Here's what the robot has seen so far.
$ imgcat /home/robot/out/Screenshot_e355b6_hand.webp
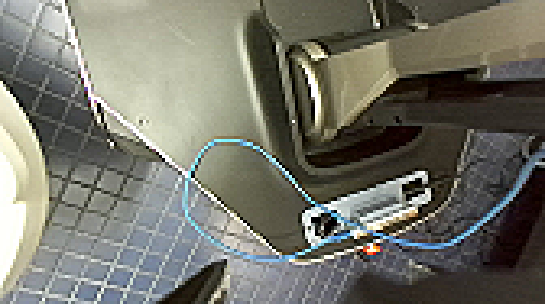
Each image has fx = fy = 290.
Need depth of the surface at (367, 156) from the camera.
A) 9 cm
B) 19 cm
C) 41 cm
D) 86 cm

C

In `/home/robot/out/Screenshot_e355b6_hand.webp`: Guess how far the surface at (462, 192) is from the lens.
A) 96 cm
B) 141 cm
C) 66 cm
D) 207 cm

A

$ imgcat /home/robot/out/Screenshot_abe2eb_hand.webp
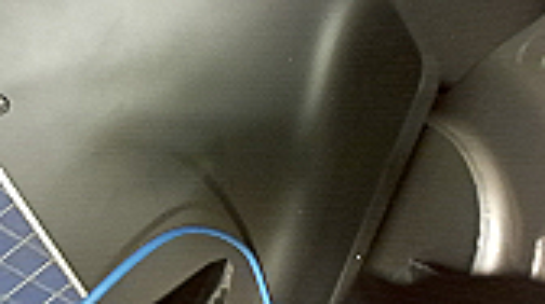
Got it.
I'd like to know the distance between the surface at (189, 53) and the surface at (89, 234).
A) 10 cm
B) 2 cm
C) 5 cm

A

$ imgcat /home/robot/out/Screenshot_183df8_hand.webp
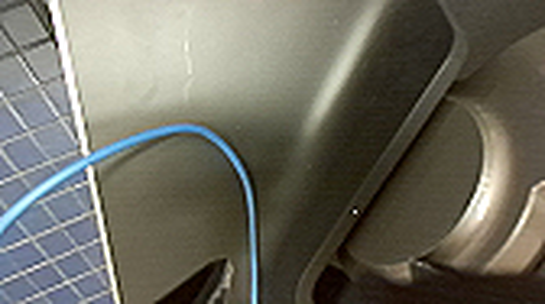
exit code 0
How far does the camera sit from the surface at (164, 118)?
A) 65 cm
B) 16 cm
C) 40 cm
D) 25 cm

B

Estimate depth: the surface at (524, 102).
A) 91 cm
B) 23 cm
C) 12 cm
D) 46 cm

C

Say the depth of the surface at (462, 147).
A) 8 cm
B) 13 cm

B

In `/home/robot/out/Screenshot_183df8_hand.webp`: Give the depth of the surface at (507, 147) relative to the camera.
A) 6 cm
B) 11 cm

B

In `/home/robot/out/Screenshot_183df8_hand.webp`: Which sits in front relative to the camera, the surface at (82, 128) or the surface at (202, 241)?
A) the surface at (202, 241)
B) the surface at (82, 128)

B

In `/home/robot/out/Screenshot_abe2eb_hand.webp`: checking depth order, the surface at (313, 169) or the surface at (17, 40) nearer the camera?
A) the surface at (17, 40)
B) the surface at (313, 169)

A

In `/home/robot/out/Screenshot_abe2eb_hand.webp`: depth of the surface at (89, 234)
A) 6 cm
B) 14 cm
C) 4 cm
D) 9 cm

B

